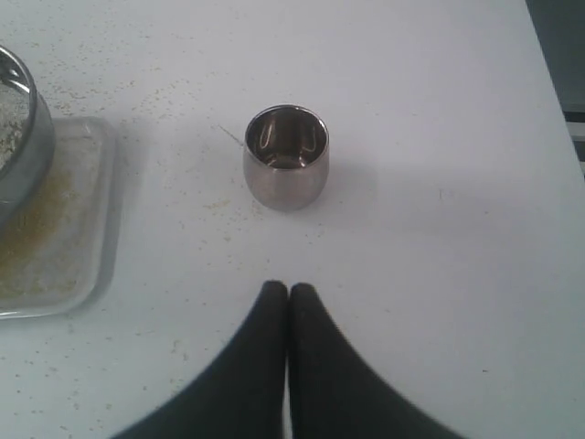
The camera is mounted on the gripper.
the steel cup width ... 0.068 metres
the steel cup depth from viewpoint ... 0.423 metres
